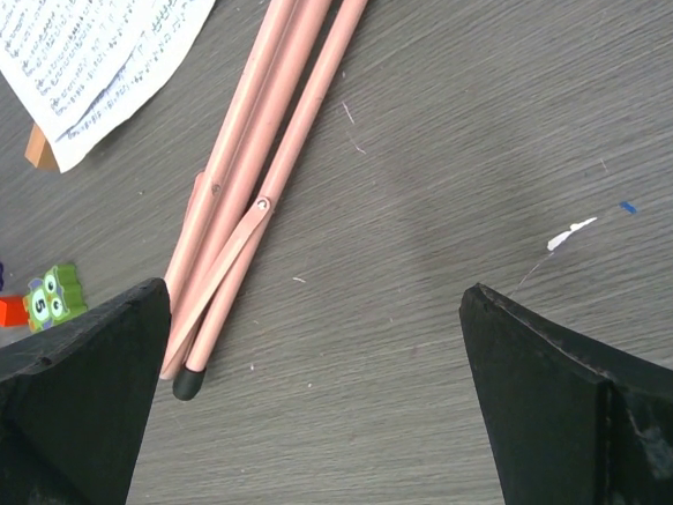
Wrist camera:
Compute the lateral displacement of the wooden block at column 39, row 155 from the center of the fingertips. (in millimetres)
259 millimetres left.
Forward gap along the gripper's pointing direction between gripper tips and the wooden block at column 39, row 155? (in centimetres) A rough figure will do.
About 27 centimetres.
